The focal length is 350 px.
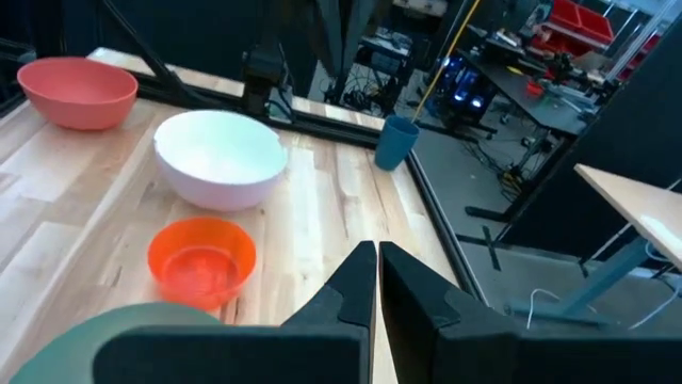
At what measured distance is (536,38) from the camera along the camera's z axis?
3.783m

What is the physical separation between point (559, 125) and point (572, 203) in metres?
0.540

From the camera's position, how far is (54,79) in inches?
21.78

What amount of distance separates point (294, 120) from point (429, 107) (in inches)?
145.11

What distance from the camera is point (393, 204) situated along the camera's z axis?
0.681 metres

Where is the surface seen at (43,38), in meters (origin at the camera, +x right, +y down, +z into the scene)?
(-0.518, -0.269, 0.593)

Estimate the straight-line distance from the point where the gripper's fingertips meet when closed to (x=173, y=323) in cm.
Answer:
28.0

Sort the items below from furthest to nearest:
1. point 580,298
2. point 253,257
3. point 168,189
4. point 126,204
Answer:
point 580,298 → point 168,189 → point 126,204 → point 253,257

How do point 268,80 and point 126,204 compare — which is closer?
point 126,204

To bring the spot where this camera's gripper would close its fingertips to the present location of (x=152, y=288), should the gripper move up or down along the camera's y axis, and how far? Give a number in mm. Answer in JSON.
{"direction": "down", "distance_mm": 89}

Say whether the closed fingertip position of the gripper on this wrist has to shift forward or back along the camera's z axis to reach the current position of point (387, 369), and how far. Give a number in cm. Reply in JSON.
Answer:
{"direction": "forward", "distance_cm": 30.2}

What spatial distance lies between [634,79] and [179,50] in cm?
213.6

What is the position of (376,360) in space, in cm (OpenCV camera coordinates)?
(4.1, 20.0, 41.6)

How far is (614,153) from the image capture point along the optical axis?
195.6 centimetres

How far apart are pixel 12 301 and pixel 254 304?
23.6 cm

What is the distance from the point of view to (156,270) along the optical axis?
39.1cm

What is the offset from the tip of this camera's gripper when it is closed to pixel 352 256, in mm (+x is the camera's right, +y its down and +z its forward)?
(-8, -3, -20)

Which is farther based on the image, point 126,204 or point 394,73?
point 394,73

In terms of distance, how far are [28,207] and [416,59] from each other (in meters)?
2.714

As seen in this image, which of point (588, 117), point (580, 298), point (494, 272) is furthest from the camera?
point (588, 117)

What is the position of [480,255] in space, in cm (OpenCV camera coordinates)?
(91.7, 40.5, 229.9)

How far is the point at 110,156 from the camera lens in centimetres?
53.3

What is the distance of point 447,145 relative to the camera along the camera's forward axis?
3.593 metres

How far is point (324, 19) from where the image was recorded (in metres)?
0.210

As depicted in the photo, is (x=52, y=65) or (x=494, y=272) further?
(x=494, y=272)

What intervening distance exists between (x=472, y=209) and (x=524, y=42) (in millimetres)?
2209

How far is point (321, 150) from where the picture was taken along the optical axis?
746 millimetres
